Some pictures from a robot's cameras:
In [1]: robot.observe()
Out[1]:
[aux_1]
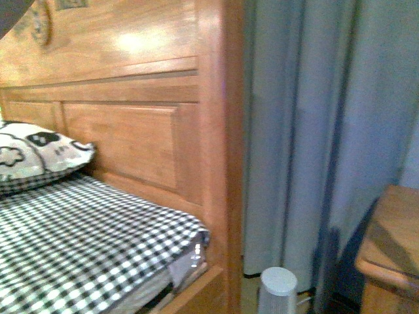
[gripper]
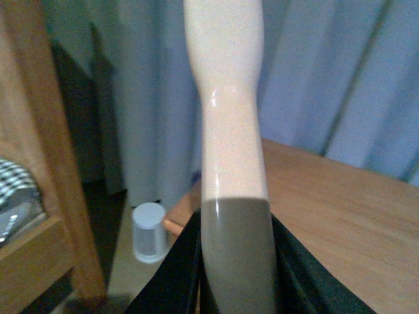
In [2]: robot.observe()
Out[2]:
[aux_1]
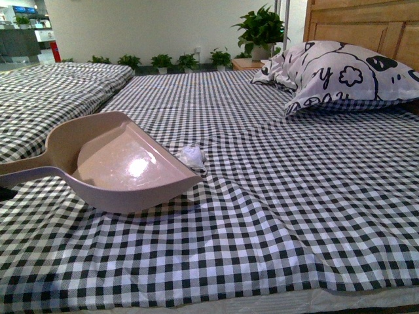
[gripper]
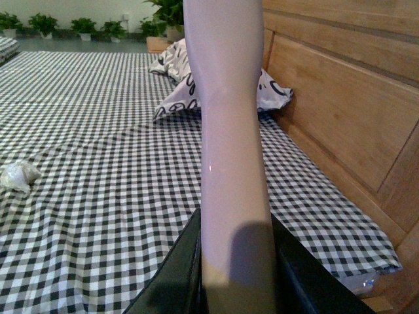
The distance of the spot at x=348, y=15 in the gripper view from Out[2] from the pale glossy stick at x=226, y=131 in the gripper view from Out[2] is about 636 mm.
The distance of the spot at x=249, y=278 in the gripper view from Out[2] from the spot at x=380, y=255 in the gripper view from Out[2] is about 472 mm.
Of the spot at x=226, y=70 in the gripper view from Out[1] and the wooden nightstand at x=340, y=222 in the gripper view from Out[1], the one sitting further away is the wooden nightstand at x=340, y=222 in the gripper view from Out[1].
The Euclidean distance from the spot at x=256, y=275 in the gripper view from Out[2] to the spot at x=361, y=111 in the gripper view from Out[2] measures 573 mm.
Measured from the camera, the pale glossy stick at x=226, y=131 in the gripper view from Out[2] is 94 mm away.
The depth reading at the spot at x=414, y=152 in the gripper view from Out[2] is 436 mm.
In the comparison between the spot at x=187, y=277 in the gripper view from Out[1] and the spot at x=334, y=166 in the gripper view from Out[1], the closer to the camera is the spot at x=187, y=277 in the gripper view from Out[1].
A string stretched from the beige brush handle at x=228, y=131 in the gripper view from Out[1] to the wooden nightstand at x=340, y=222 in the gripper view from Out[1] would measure 439 mm.
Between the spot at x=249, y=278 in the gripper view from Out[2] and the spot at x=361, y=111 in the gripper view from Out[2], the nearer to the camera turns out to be the spot at x=249, y=278 in the gripper view from Out[2].
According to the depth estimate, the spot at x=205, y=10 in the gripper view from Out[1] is 109 mm from the camera.
